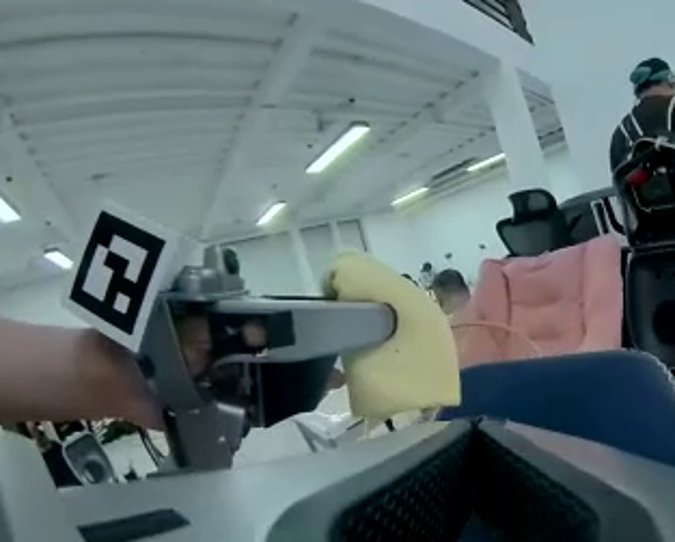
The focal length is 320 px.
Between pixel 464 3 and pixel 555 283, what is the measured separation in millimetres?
2322

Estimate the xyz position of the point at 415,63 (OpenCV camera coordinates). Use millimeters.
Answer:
(543, -1801, 2505)

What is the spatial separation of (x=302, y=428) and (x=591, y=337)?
3.990 feet

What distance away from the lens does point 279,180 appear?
4.743 meters

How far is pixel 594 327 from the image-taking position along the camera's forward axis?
2.526 ft

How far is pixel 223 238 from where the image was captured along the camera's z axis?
6.307m

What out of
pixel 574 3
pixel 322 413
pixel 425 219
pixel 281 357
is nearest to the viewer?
pixel 281 357

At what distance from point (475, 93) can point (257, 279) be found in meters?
4.957

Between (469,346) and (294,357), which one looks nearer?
(294,357)

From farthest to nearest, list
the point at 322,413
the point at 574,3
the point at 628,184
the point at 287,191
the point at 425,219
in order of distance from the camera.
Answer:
the point at 425,219
the point at 287,191
the point at 574,3
the point at 322,413
the point at 628,184

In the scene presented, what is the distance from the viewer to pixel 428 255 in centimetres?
632.9

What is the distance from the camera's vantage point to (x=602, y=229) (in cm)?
142.0

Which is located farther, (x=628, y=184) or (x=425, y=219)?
(x=425, y=219)

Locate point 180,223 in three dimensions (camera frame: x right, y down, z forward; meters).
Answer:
(-2.558, -0.720, 5.499)

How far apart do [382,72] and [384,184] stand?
3154 mm

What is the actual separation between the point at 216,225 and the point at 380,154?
3145 millimetres

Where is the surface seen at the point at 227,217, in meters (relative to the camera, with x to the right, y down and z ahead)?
(-1.860, -0.871, 5.766)

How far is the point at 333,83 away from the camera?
8.719ft

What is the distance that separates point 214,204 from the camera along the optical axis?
4644 mm

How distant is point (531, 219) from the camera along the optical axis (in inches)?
59.88

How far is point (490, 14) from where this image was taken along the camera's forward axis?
2.411 m

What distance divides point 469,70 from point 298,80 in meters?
1.579
